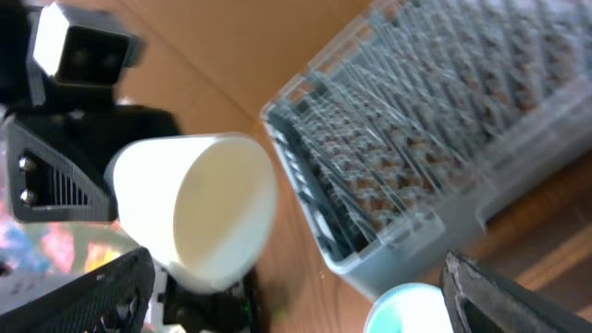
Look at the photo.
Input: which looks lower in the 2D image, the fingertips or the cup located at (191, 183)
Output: In the 2D image, the fingertips appear lower than the cup located at (191, 183).
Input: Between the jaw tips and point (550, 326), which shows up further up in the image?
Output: In the image, the jaw tips appear further up.
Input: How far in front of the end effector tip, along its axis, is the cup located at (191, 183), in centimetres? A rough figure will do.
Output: That'd be 4 cm.
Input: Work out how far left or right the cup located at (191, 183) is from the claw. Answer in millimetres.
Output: Approximately 44 mm to the left.
